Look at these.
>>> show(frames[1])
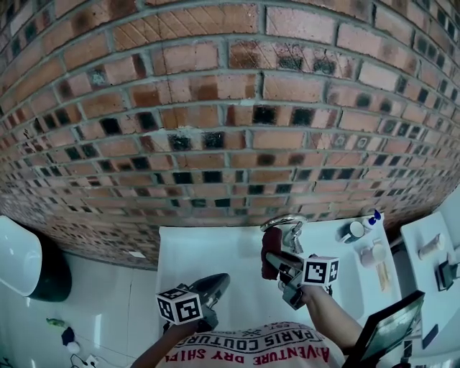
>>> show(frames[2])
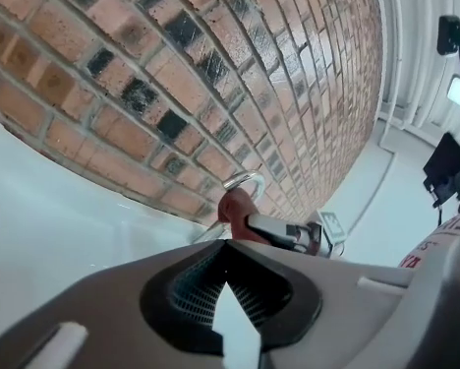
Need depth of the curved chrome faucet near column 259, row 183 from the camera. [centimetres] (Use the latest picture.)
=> about 32.1 cm
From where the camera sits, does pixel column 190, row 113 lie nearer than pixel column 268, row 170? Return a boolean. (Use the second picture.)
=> true
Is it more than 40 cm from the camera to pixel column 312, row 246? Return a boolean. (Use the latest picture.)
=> false
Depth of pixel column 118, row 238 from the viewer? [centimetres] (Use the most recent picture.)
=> about 22.5 cm
